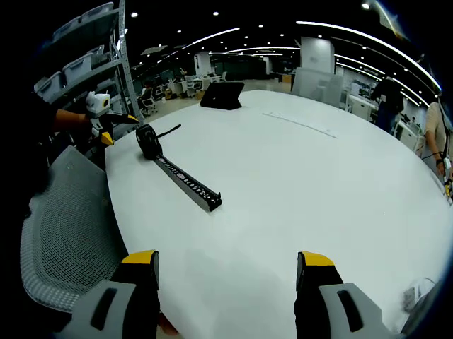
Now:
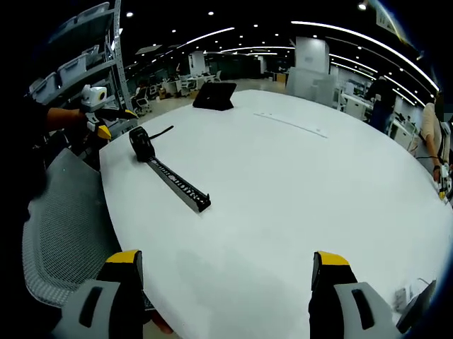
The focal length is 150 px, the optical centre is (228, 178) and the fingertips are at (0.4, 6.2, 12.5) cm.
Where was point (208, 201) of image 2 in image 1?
[219, 200]
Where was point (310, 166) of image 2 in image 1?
[320, 165]
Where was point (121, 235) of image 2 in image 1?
[126, 234]
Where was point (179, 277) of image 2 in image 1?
[188, 277]
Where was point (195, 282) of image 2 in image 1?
[205, 283]
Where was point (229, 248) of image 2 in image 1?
[240, 249]
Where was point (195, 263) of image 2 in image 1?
[204, 264]
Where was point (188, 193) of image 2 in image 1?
[198, 192]
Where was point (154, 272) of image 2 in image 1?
[164, 273]
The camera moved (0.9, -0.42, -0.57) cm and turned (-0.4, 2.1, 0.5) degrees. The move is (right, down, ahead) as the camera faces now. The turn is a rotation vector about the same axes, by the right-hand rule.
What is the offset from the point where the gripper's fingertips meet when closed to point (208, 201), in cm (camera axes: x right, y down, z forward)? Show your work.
In image 1: (219, 200)
Lens distortion: small
With the camera's turn undone = (219, 200) rotated by (0.4, -2.1, -0.5) degrees = (214, 199)
Parallax in x = 214 - 208 = 6 px, too small to triangulate
Depth by eye ≈ 23.6 cm
Right of the camera = (x - centre x) · depth / focal length = (208 - 228) · 23.6 / 150 = -3.1 cm
Down from the camera = (y - centre y) · depth / focal length = (201 - 178) · 23.6 / 150 = 3.6 cm
Offset = (right, down, depth) - fingertips = (-3.1, 3.6, 23.6) - (0.4, 6.2, 12.5) = (-3.5, -2.6, 11.1) cm
Between the fingers? no
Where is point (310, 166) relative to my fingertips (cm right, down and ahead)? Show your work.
In image 1: (320, 165)
Lens distortion: too large to triangulate
Depth by eye ≈ 29.6 cm
Right of the camera ≈ 18.1 cm
Down from the camera ≈ -2.8 cm
Offset = (right, down, depth) - fingertips = (18.1, -2.8, 29.6) - (0.4, 6.2, 12.5) = (17.7, -9.0, 17.1) cm
Between the fingers? no
